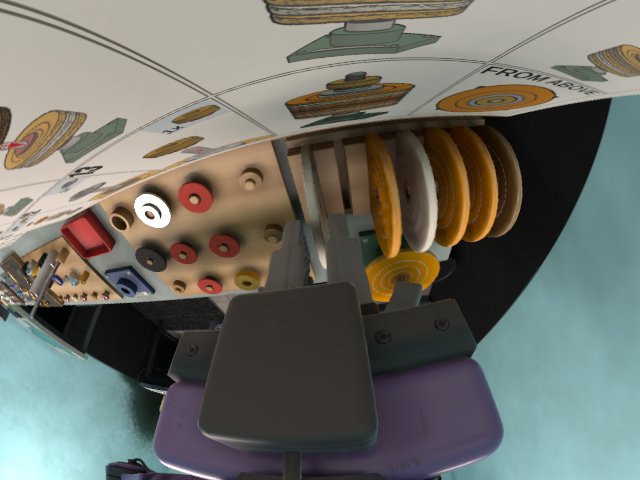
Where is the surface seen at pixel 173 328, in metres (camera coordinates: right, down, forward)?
(-1.624, 0.981, 2.319)

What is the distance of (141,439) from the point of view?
56.04 inches

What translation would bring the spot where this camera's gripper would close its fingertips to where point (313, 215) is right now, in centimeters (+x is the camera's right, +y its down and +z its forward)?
(-0.3, -1.2, -1.0)

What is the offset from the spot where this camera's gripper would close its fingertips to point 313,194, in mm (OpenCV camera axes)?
(-3, -24, -11)

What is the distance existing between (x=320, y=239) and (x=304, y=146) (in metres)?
0.067

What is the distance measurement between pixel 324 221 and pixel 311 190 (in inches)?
2.57

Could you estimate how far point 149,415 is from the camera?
168.1 cm

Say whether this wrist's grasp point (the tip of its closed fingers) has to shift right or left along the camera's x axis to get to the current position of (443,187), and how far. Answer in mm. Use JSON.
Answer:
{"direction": "right", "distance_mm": 94}

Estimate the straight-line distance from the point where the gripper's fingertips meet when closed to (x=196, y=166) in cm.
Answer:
14.7

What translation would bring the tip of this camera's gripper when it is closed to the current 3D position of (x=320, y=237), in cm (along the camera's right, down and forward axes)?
(0.1, 0.1, -0.4)

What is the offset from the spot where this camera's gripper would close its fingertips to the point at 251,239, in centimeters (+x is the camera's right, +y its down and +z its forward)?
(-8.0, 0.2, 12.8)

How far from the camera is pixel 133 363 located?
5.785 ft

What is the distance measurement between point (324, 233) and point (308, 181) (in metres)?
0.055

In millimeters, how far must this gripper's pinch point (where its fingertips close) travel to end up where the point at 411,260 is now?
143

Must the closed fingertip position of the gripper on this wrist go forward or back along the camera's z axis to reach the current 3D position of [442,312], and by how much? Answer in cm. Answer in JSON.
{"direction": "back", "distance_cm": 9.2}

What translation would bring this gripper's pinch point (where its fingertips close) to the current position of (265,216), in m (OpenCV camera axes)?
(-0.058, -0.022, 0.105)

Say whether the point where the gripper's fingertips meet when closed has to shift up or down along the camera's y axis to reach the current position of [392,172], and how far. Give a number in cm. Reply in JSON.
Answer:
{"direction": "up", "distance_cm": 3.8}

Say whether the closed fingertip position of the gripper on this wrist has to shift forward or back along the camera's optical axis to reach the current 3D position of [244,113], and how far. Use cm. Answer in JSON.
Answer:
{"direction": "back", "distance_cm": 7.9}

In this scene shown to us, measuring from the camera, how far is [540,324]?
62.6 centimetres

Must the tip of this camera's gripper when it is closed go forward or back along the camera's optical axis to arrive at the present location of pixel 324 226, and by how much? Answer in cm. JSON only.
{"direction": "forward", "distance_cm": 4.3}
